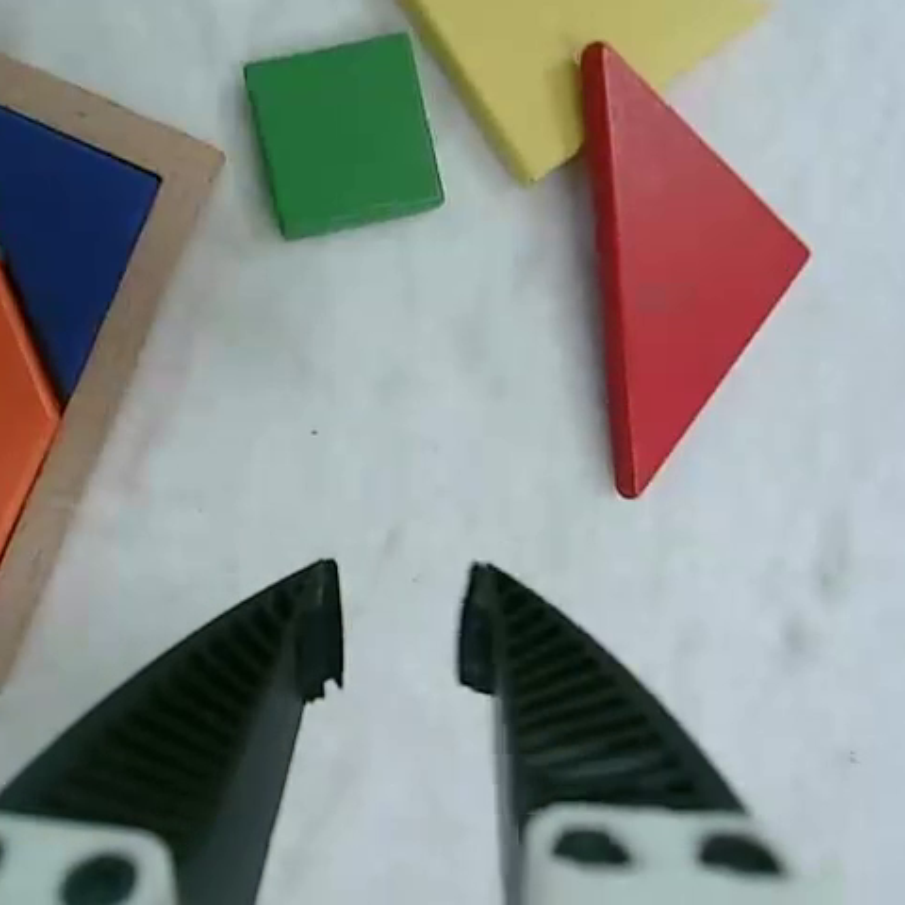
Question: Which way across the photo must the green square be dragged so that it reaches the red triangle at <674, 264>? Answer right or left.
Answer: Right.

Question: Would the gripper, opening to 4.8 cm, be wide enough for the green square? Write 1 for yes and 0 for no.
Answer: 1

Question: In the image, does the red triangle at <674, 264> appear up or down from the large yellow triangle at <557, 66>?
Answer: Down.

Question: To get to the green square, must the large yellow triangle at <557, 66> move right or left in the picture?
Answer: Left.

